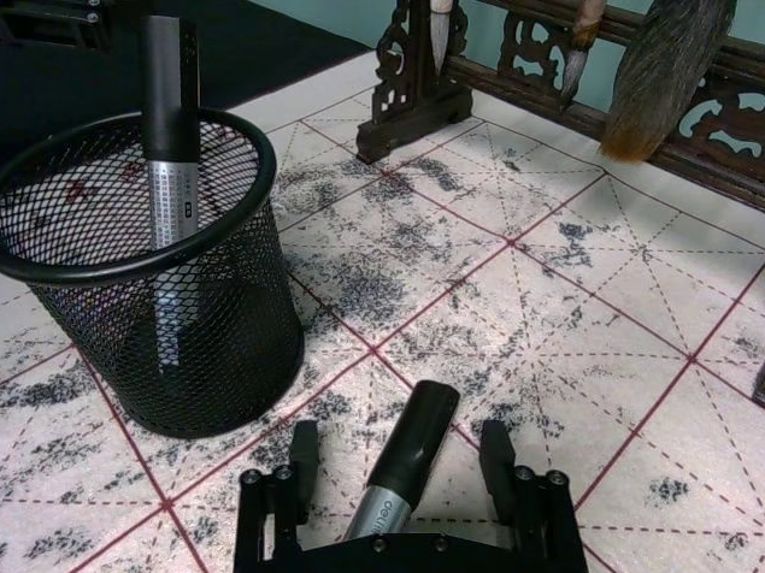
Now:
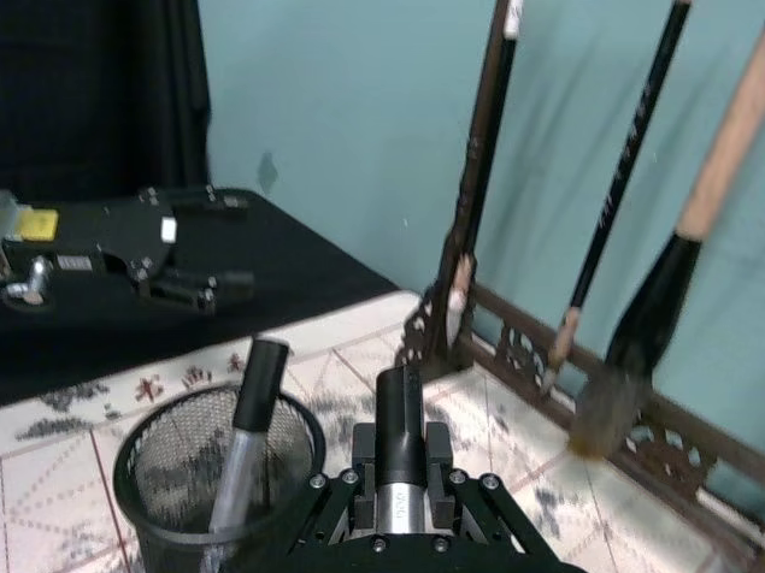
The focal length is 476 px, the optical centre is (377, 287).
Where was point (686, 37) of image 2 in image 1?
out of view
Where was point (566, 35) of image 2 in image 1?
out of view
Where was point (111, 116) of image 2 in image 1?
out of view
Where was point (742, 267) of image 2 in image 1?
out of view
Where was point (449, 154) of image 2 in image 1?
out of view
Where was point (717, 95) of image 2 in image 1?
out of view
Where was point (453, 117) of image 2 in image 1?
out of view
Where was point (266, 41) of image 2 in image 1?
out of view
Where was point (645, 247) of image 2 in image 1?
out of view
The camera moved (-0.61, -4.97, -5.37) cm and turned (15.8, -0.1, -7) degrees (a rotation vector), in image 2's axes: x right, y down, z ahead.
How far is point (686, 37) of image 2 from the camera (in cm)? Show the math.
Same point in image 1: out of view, so can't triangulate
Depth by eye: about 29.4 cm
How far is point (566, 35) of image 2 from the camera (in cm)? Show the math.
Same point in image 1: out of view, so can't triangulate
Depth by eye: about 34.9 cm
